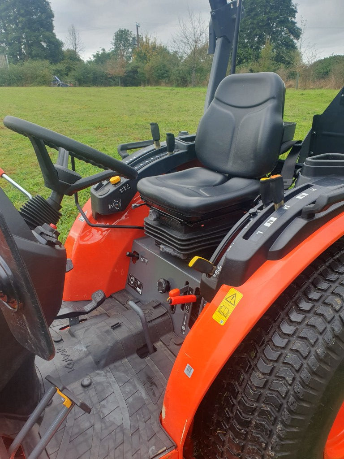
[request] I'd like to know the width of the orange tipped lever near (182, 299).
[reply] 0.1 feet
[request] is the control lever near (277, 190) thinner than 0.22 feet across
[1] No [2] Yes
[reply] [2]
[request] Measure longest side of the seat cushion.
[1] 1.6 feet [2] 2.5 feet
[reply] [1]
